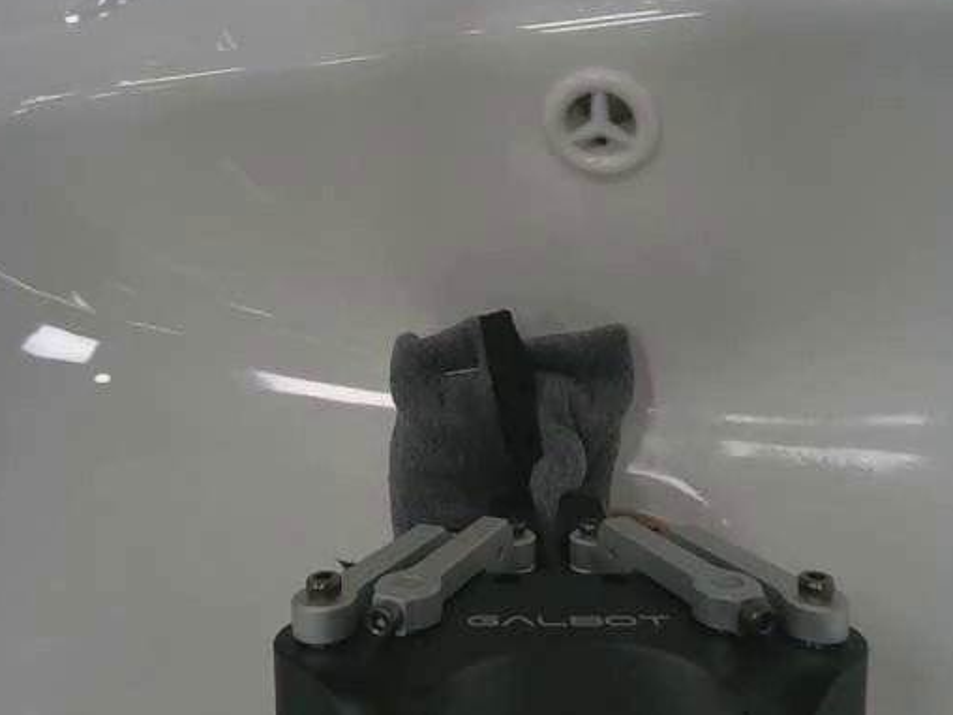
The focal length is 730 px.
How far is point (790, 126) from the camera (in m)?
0.162
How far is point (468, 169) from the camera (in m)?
0.198
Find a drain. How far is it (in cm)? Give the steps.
Position in the image: (601, 121)
Opposite edges: (544, 121), (657, 121)
Size in the image = 657 - 544 = 113 px
True size ≈ 2.8 cm
Depth = focal length × true size / size in the image = 730 × 2.8 / 113 = 18.1 cm
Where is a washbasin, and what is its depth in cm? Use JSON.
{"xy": [197, 186], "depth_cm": 23.2}
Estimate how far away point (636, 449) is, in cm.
20.5
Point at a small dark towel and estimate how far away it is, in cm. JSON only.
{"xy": [526, 456], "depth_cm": 18.3}
